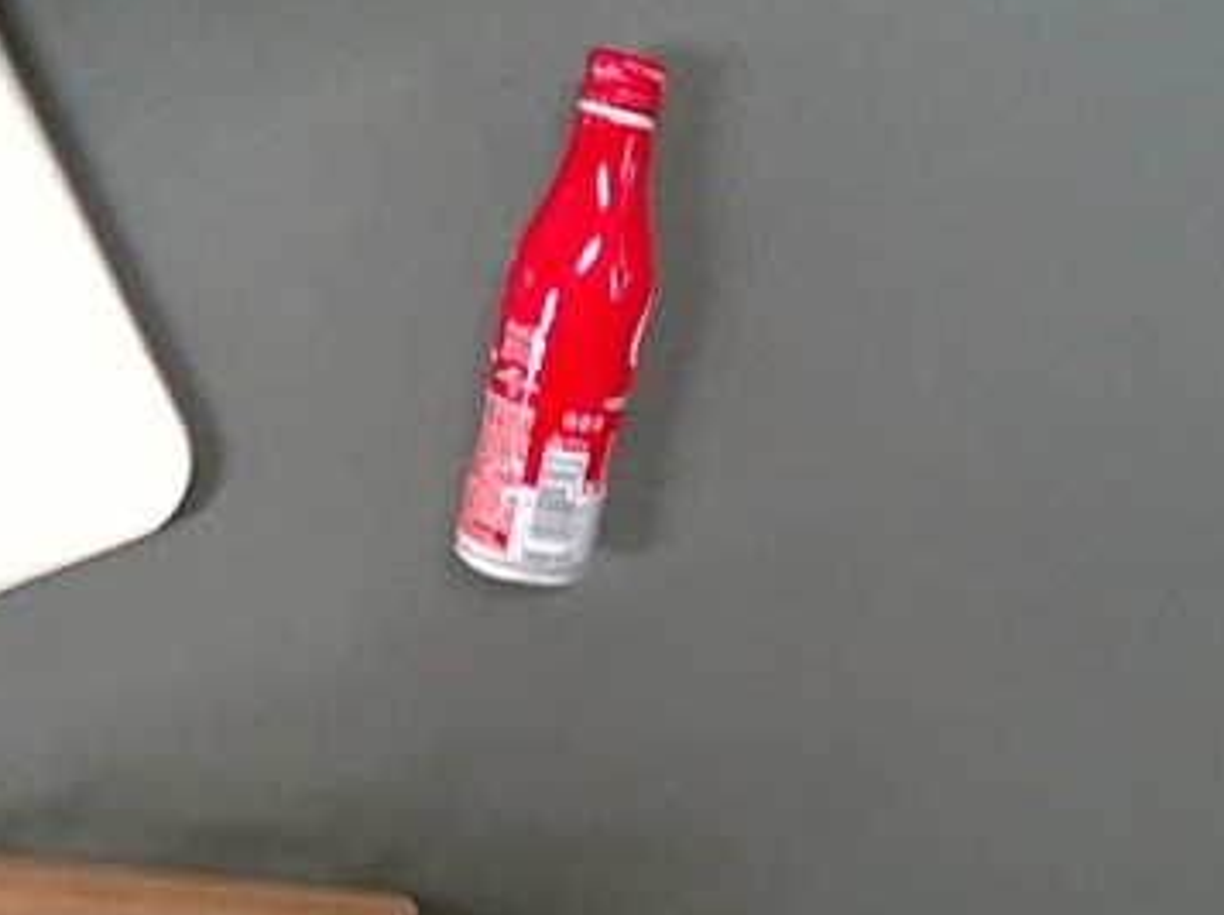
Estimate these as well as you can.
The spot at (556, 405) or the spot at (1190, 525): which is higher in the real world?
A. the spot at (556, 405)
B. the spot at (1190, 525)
A
